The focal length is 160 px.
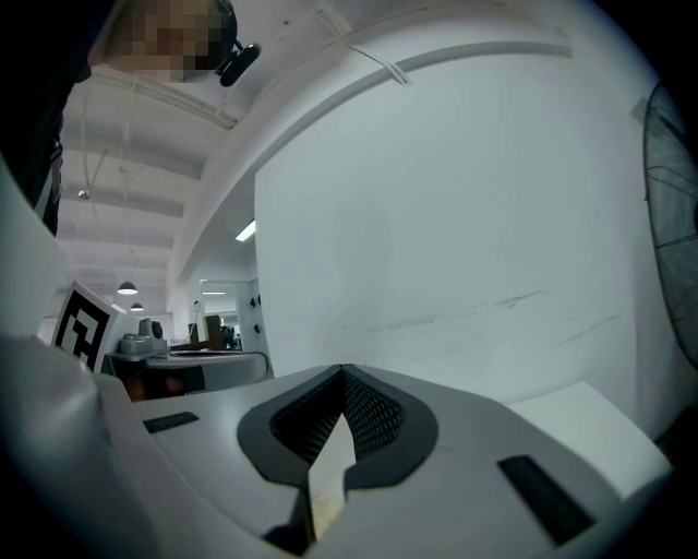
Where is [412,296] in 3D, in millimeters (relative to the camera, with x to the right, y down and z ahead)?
(183, 41, 452)

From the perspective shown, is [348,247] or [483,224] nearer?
[483,224]

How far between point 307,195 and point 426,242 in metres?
0.535

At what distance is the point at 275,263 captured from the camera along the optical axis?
759 mm

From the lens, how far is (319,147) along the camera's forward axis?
647mm

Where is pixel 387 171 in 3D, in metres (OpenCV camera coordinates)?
(0.132, -0.369, 0.489)

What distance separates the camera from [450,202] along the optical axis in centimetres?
39.8

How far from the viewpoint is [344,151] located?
0.576m

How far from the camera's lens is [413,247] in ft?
1.484

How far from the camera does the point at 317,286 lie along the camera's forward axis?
62.0 centimetres

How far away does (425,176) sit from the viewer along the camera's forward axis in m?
0.430

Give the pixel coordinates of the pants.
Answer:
[327, 483]

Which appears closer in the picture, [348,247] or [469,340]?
[469,340]

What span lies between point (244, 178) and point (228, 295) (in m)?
3.813

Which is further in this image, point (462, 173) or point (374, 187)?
point (374, 187)

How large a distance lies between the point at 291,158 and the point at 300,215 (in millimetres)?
388

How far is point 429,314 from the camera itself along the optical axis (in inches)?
16.85

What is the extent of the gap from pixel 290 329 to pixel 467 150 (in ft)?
3.059
